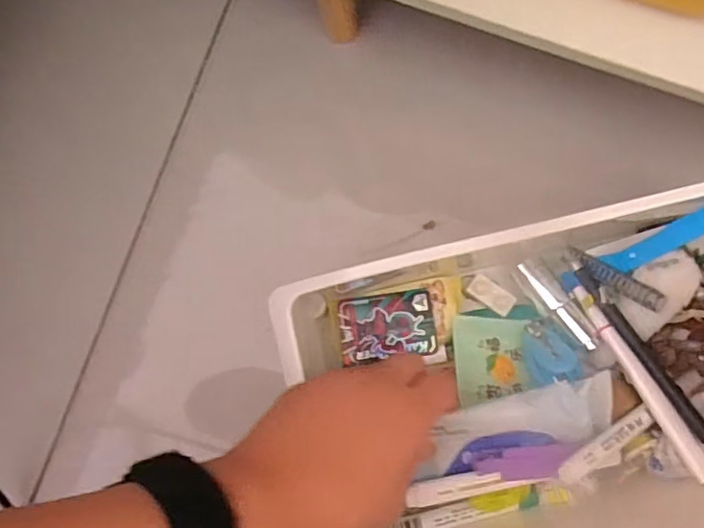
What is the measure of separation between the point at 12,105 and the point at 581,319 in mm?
431

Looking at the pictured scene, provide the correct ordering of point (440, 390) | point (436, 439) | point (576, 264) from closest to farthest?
point (440, 390) → point (436, 439) → point (576, 264)

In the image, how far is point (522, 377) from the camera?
34.9 centimetres

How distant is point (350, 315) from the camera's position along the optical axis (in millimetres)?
363

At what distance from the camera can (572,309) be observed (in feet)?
1.138

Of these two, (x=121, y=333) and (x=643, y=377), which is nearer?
(x=643, y=377)

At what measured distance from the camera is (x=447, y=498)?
12.46 inches

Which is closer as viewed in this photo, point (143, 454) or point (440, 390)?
point (440, 390)

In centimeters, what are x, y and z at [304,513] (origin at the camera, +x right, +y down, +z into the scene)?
(-1.7, 9.2, 21.4)

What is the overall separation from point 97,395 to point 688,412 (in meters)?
0.379

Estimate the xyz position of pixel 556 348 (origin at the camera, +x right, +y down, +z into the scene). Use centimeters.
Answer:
(12.7, 5.2, 34.8)

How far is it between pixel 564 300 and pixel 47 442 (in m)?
0.343

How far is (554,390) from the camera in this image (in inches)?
12.04

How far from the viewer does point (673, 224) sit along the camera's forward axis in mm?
325

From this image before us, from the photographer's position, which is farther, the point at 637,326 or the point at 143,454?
the point at 143,454

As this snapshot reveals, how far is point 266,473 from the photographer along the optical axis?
0.715ft

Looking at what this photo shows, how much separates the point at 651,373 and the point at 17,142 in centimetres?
46.3

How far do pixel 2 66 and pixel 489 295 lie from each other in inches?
15.29

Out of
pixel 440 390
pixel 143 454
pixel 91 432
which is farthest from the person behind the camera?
pixel 143 454

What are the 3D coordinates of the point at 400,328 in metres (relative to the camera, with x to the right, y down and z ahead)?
(0.031, 0.041, 0.361)

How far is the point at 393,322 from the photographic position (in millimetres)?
362

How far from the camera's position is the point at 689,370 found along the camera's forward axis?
34.0 cm

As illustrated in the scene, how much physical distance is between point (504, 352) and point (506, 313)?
27mm
